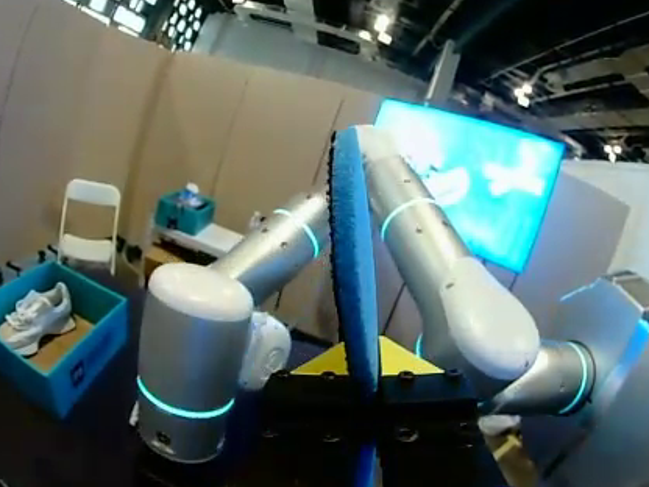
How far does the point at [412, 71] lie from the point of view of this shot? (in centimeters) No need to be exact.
625 cm
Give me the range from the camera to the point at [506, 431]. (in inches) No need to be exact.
73 in
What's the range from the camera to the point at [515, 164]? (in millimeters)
1311 mm
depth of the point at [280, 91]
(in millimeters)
2210 mm
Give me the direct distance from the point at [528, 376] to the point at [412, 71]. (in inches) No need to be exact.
286 in
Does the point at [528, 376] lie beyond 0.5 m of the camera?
No
